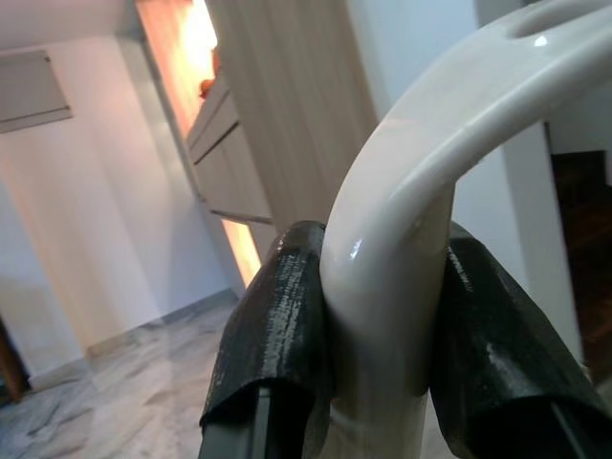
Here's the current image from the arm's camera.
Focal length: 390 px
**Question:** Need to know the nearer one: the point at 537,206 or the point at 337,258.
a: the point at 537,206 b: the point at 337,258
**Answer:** b

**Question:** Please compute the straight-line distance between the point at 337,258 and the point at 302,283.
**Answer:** 8 millimeters

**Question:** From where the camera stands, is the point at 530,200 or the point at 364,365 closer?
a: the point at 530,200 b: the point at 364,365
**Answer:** b

